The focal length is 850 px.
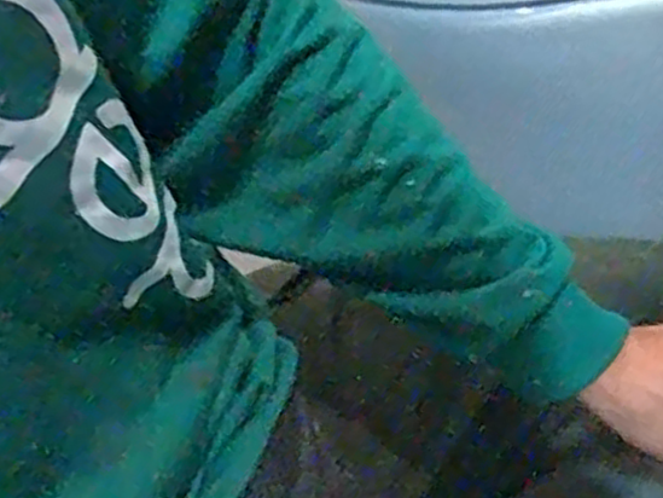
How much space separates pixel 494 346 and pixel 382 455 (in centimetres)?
30.5

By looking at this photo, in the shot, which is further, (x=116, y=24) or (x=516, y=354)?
(x=516, y=354)

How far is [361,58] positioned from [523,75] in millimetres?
217

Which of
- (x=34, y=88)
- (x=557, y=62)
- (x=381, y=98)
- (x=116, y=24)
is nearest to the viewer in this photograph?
(x=34, y=88)

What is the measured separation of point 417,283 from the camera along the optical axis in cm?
39.3

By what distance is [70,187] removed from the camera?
31.0 cm

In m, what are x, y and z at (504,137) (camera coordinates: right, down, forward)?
(0.121, -0.078, 0.588)

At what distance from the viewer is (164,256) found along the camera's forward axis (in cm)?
35.3

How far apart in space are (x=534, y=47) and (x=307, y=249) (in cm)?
22.6

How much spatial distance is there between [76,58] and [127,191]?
0.050m

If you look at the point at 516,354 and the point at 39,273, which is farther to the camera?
the point at 516,354

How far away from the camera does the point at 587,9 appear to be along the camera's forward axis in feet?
1.646

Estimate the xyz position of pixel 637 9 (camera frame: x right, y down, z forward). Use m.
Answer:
(0.184, -0.144, 0.500)

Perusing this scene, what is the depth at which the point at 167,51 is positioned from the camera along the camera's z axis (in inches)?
13.61

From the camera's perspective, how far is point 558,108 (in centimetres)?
56.1

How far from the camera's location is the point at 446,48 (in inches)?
21.70

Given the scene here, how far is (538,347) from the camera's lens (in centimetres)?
38.0

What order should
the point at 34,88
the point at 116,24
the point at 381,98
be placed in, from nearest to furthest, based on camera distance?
the point at 34,88 → the point at 116,24 → the point at 381,98

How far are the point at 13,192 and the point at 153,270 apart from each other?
0.066 m

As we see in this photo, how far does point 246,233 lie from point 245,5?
0.332ft

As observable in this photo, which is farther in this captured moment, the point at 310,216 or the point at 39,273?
the point at 310,216

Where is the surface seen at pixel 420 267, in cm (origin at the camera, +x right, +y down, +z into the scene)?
(4.2, 0.9, 39.0)

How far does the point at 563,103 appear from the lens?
55.7cm
